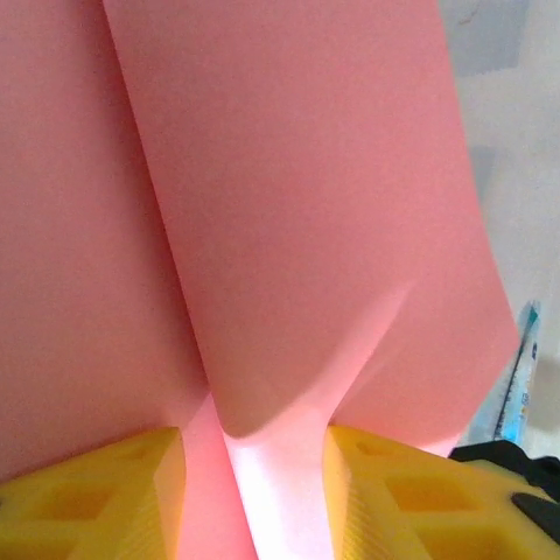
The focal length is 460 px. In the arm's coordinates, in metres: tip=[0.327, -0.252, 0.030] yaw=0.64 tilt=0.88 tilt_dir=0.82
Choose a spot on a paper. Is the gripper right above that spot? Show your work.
Paper: pixel (313, 233)
Where the gripper would land: (219, 433)
Gap right in the image ≈ 0.017 m
Gap up in the image ≈ 0.042 m
Image right, in the arm's axes = (cos(yaw), sin(yaw)) = (cos(0.64), sin(0.64)) = (0.802, 0.597)
Image up, in the arm's axes = (-sin(yaw), cos(yaw)) = (-0.597, 0.802)
Move = gap right × image right + gap up × image up = 0.017 × (0.802, 0.597) + 0.042 × (-0.597, 0.802) = (-0.011, 0.044) m
Target = tip + move = (0.327, -0.252) + (-0.011, 0.044) = (0.316, -0.208) m
Distance to move = √((-0.011)² + 0.044²) = 0.045 m
Lined up (within 0.02 m)? 0.045 ≥ 0.02, so no
